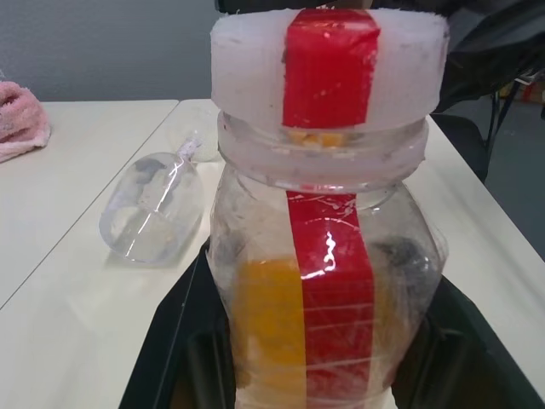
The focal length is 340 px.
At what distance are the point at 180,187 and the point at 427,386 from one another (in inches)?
9.98

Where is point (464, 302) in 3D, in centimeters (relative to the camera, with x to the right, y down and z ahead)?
(3.7, 1.8, 6.4)

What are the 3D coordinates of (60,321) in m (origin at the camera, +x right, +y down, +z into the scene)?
(-0.147, 0.079, 0.230)

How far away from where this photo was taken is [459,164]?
1.255ft

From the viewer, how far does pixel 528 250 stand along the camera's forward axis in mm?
271

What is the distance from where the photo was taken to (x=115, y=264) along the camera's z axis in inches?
10.77

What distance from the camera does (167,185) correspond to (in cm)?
27.2

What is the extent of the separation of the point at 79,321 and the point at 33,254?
0.335 ft

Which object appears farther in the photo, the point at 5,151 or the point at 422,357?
the point at 5,151

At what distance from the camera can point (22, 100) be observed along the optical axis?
43.6cm

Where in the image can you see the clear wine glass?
(154, 215)

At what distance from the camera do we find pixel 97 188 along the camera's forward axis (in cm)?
37.1

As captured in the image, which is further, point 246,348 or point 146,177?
point 146,177

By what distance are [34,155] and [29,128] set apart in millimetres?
37

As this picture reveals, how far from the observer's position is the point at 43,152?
1.501 feet

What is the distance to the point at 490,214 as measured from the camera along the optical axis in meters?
0.309

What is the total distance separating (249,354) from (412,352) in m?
0.031

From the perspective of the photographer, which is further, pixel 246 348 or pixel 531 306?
pixel 531 306
